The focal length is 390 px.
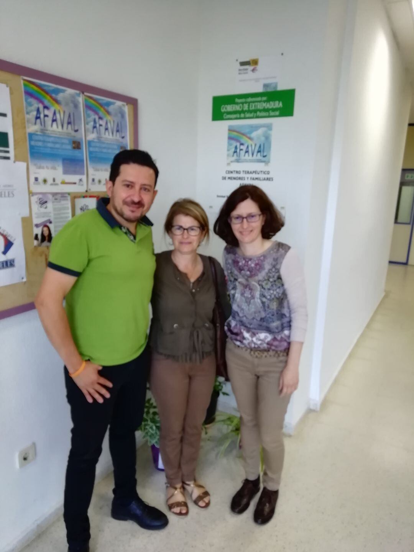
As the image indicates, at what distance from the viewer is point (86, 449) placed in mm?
1444

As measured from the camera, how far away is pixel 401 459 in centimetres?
229

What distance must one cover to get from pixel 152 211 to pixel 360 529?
1852 mm

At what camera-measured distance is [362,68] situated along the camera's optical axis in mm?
2500

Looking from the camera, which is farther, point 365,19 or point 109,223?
point 365,19

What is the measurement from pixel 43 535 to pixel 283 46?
263 cm

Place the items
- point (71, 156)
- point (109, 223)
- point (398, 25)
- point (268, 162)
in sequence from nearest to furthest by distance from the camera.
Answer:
point (109, 223) → point (71, 156) → point (268, 162) → point (398, 25)

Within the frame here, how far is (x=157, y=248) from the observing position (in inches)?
87.0

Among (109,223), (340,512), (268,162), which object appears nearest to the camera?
(109,223)

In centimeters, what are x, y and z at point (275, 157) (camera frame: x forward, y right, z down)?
(221, 39, -67)

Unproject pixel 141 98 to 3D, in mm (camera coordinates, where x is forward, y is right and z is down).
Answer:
(1930, -325, -877)

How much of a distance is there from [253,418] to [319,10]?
6.59ft

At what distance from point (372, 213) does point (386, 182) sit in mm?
784

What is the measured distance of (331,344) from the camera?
289 centimetres

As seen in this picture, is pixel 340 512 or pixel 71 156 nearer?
pixel 71 156

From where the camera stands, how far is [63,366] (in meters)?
1.71

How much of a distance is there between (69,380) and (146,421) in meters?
0.69

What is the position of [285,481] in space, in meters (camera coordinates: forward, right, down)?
(2.09, 0.42, 1.10)

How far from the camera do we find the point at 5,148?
1.31 metres

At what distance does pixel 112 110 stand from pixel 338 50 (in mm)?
1331

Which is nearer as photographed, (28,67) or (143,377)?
(28,67)

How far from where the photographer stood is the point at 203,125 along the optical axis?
2410 mm

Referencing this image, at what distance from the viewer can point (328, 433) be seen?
249cm
